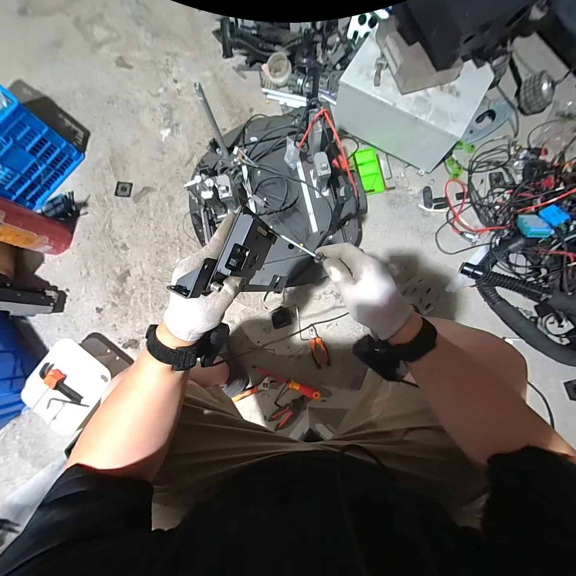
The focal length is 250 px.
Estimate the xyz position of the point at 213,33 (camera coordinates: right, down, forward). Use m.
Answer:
(-0.328, -1.125, 1.103)

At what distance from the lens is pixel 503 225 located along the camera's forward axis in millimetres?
898

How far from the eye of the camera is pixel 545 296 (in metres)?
0.76

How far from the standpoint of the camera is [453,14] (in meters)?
0.66

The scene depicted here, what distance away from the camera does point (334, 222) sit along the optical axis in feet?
2.26

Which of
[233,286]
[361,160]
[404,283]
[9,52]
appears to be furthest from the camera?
[9,52]

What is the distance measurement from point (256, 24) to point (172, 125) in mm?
543

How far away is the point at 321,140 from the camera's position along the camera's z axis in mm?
704

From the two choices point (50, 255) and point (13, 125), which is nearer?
point (13, 125)

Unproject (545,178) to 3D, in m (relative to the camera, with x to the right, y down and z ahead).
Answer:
(0.908, -0.385, 0.882)

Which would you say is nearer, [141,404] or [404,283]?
[141,404]

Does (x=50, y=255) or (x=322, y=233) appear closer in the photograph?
(x=322, y=233)

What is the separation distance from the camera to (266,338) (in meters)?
0.91

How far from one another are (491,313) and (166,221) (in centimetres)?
125.7

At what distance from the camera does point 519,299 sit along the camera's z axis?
34.87 inches

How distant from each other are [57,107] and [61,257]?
0.69 metres

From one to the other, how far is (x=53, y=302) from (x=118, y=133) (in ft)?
2.44

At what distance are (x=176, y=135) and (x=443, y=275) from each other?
1.21 metres

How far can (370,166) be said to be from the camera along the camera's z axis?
978 millimetres

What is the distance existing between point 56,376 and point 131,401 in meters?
0.75

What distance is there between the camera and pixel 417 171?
955mm

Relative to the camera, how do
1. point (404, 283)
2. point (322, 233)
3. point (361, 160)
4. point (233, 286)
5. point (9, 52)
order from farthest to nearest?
point (9, 52) → point (361, 160) → point (404, 283) → point (322, 233) → point (233, 286)

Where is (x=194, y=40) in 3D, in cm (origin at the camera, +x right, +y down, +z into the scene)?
(-41.7, -110.1, 111.1)
